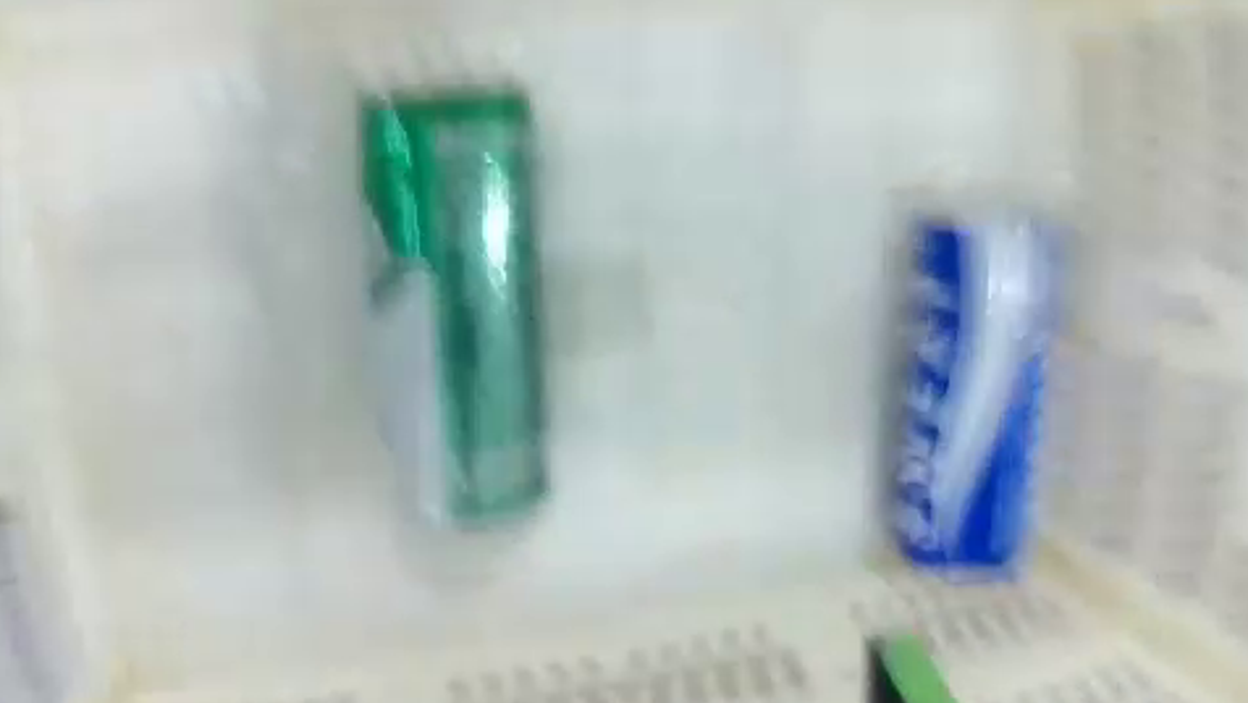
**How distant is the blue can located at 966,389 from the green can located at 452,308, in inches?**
6.9

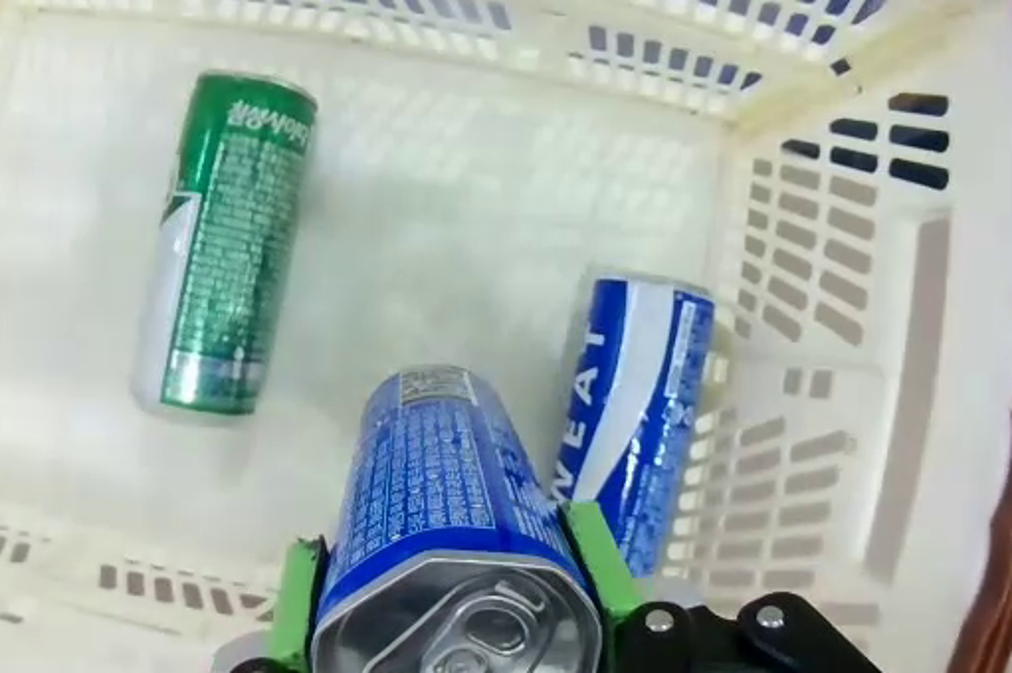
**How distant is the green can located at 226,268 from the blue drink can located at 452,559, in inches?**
7.2

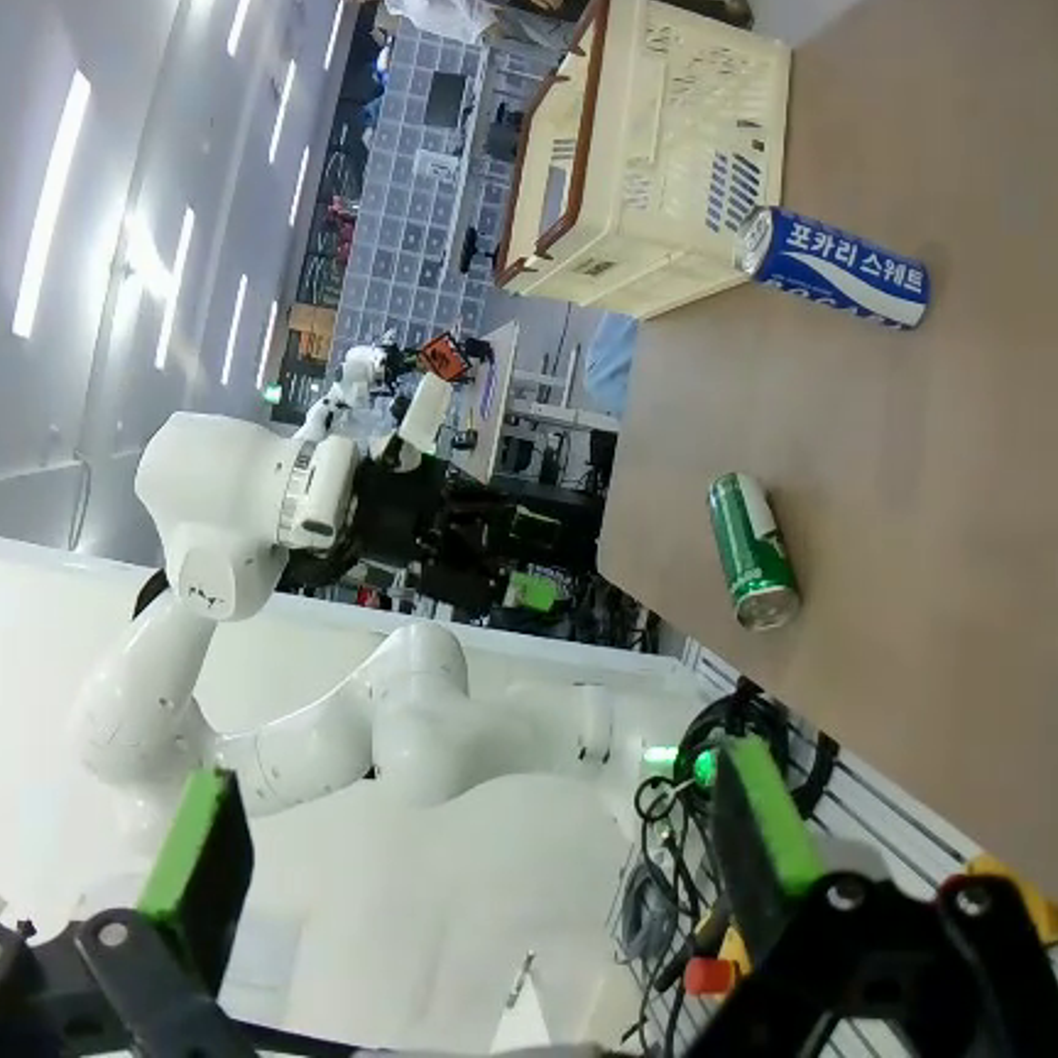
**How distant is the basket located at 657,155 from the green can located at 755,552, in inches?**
14.2

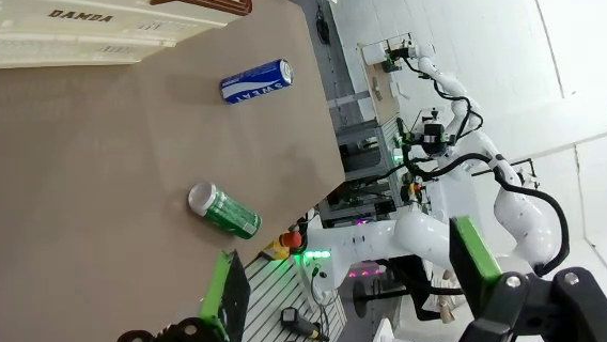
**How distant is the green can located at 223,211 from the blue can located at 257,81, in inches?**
9.7

